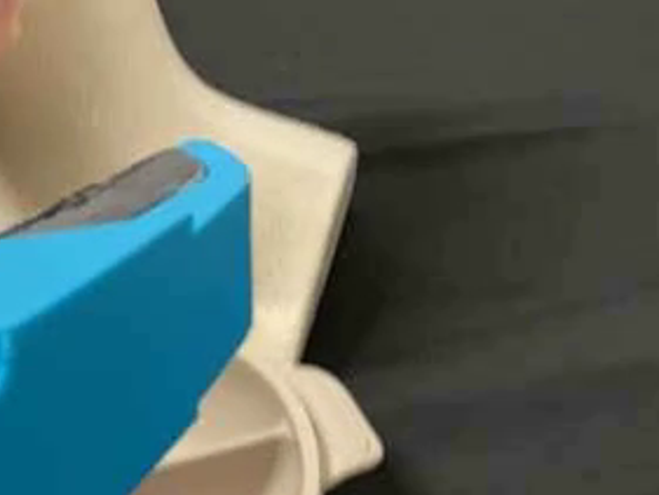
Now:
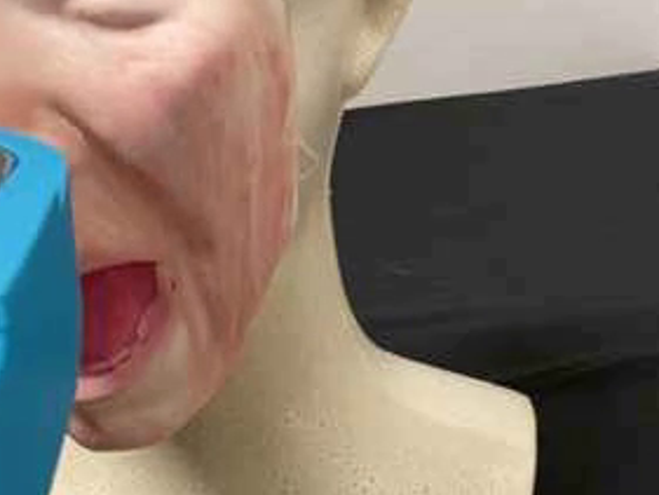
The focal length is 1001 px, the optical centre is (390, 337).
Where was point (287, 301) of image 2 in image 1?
[82, 2]
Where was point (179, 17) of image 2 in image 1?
out of view
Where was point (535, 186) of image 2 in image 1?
out of view
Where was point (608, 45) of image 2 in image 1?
out of view
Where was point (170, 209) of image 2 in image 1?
out of view
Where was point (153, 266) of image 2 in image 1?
out of view
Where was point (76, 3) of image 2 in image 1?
out of view
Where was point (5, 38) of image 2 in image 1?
out of view
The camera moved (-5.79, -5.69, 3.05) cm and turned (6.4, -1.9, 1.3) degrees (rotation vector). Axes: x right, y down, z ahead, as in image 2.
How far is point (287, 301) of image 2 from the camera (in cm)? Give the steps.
In image 1: (82, 2)
Lens distortion: small
With the camera's turn undone = (82, 2) rotated by (-6.4, 1.9, -1.3) degrees = (121, 131)
Disparity in y = 131 - 301 = -170 px
Pixels from centre = 131 - 337 = -206 px
Depth = (focal length * move down - pixels from centre * move ahead) / disparity = (1001 * (-5.69) - (-206) * 3.05) / (-170) = (-5695.69 - (-628.3)) / (-170) = -5067.39 / (-170) = 29.8 cm
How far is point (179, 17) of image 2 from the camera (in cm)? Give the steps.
In image 1: out of view, so can't triangulate
Depth by eye ≈ 20.2 cm
